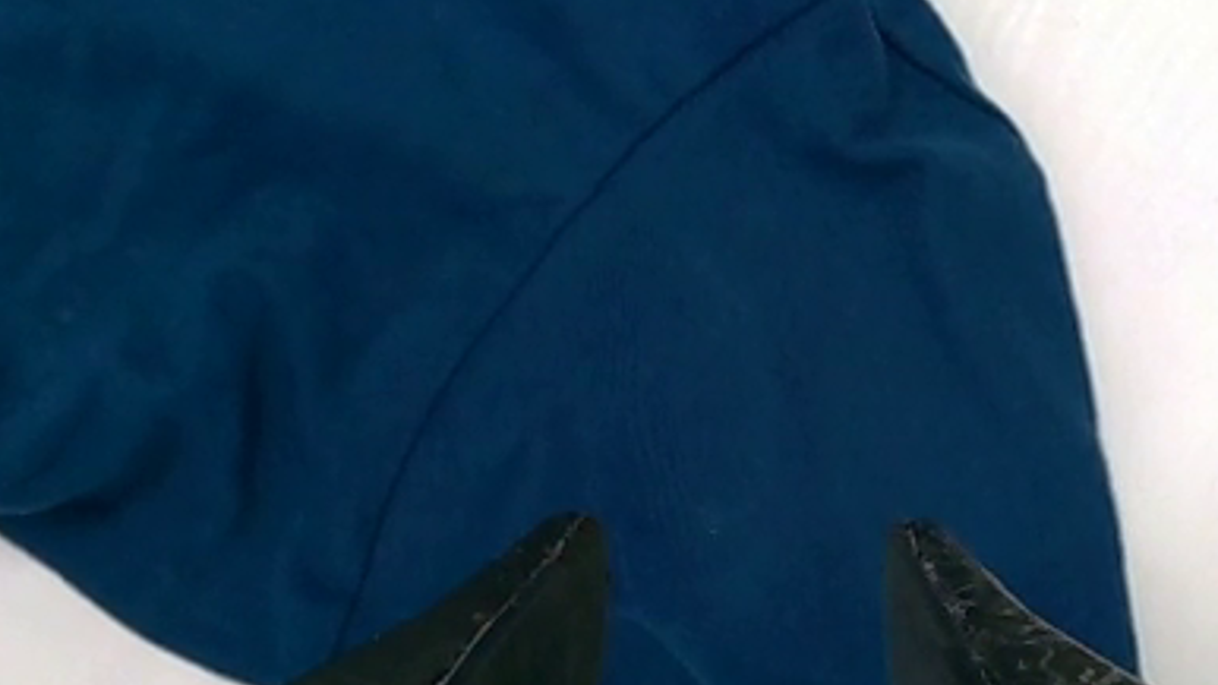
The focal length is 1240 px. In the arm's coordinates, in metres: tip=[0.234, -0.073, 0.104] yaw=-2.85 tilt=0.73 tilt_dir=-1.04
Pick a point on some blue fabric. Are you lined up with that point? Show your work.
Blue fabric: at (474, 178)
Where the gripper would land, going straight down: (847, 416)
Offset right in the image ≈ -0.073 m
Offset up in the image ≈ 0.044 m
Image right, in the arm's axes = (cos(yaw), sin(yaw)) = (cos(-2.85), sin(-2.85)) = (-0.958, -0.287)
Image up, in the arm's axes = (-sin(yaw), cos(yaw)) = (0.287, -0.958)
Move = offset right * image right + offset up * image up = -0.073 * (-0.958, -0.287) + 0.044 * (0.287, -0.958) = (0.083, -0.021) m
New position = tip + move = (0.234, -0.073) + (0.083, -0.021) = (0.317, -0.094) m
Length of the move = sqrt(0.083^2 + (-0.021)^2) = 0.086 m
Lined up (within 0.02 m)? 0.086 >= 0.02, so no
